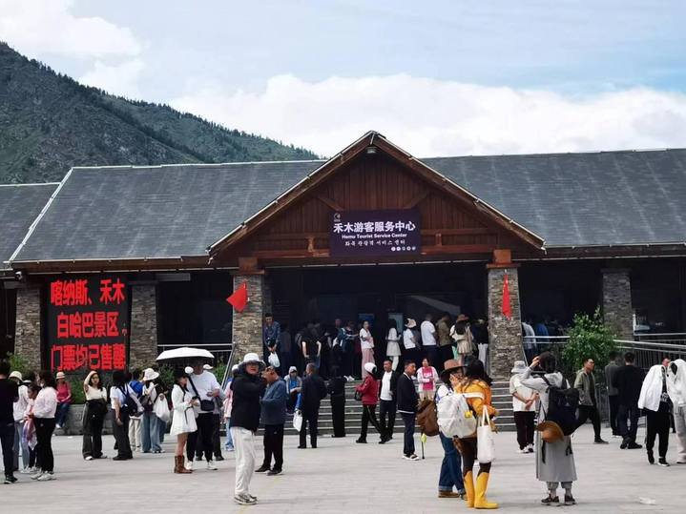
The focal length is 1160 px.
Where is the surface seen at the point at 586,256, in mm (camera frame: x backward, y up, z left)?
(-30034, 25, -6318)

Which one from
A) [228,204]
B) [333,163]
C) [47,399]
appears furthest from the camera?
[228,204]

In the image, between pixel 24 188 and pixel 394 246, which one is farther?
pixel 24 188

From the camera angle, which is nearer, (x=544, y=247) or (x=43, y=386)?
(x=43, y=386)

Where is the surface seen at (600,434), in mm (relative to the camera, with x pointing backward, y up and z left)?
(-22299, -3422, -4967)

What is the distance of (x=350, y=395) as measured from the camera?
2848 centimetres

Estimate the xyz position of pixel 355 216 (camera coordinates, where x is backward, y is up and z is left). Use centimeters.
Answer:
(-2925, 101, -31)

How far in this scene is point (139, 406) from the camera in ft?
72.8

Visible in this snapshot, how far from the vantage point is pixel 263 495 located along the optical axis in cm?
1459

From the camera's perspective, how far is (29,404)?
729 inches

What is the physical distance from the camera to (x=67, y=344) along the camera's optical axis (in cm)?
3106

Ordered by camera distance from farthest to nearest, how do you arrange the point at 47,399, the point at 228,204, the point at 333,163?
the point at 228,204
the point at 333,163
the point at 47,399

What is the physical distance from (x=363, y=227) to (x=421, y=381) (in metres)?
7.04

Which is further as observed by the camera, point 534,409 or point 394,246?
point 394,246

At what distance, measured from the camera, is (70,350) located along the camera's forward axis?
31.0 m

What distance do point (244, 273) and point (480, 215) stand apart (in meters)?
6.15

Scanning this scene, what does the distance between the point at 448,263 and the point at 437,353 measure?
362cm

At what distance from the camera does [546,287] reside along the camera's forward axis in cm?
3231

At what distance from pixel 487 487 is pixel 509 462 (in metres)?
4.84

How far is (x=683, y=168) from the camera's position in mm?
35254

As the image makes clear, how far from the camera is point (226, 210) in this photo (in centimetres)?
3425

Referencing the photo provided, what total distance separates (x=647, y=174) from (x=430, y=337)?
1012cm

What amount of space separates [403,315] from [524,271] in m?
3.65
